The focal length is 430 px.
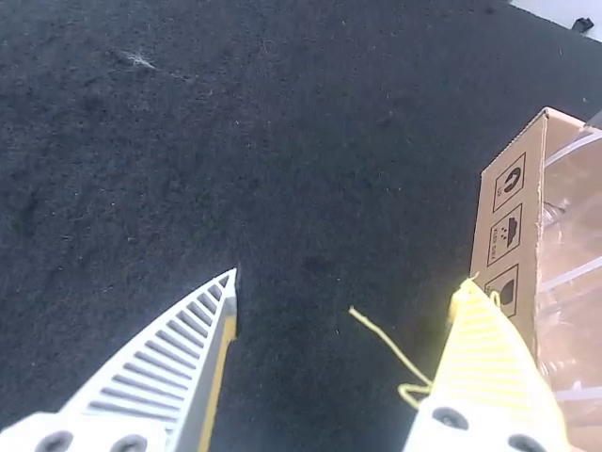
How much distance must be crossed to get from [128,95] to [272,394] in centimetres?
17.5

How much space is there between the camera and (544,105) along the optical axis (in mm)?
304

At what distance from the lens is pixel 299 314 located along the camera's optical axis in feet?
0.615

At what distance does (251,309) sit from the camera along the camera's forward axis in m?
0.184

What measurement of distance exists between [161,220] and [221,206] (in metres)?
0.029

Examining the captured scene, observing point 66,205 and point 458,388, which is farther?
point 66,205

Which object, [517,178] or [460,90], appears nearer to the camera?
[517,178]

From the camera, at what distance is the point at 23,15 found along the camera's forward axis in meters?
0.258

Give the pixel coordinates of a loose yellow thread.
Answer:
(390, 344)

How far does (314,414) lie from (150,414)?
0.097 m

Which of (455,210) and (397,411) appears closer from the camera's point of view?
(397,411)

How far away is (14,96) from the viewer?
22.4cm

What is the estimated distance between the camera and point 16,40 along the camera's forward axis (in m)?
0.246

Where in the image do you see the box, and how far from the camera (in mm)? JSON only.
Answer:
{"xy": [513, 227], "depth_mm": 190}

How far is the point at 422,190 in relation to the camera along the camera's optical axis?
24.0cm

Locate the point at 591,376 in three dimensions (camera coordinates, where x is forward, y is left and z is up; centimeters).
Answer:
(19.6, -13.8, -7.1)

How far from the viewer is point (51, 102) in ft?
0.742

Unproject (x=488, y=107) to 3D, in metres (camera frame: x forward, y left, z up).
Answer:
(0.292, -0.134, 0.077)

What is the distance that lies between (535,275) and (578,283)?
0.100 metres
